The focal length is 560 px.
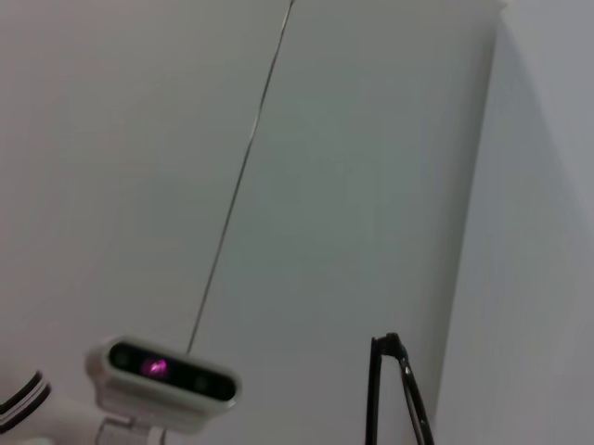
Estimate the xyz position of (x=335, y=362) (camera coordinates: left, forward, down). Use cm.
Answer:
(-4.5, 78.3, 19.2)

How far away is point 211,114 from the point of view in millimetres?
717

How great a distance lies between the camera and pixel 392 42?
31.41 inches

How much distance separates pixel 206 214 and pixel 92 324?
0.626 feet

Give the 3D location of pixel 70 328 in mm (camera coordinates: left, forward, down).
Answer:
(280, 682, 126)

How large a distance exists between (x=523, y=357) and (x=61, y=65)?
0.664m

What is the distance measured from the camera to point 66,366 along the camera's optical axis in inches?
26.77

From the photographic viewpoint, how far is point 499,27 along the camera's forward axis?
0.888 m

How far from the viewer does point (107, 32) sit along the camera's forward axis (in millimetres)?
682

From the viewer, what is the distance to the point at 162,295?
27.62 inches

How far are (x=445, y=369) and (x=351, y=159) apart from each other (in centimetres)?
33.1

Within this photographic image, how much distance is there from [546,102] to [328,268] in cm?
37.2

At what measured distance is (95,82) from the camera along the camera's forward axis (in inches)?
26.76

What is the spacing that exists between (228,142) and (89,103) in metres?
0.170

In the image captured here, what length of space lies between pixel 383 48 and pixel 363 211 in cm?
23.2

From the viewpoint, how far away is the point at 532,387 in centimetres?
68.0

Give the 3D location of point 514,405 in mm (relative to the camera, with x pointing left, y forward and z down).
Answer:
(-260, 698, 224)

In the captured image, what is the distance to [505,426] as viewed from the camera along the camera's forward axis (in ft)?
2.307
